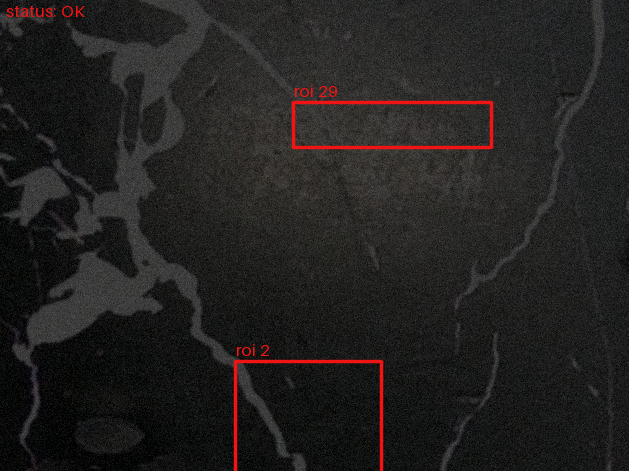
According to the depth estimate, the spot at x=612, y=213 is 149mm from the camera.
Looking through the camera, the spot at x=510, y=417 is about 159mm away.
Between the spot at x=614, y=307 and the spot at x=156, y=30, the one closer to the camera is the spot at x=156, y=30.
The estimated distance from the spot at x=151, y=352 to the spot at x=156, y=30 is 45mm.
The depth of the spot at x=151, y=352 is 140mm.
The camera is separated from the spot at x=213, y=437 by 148mm.
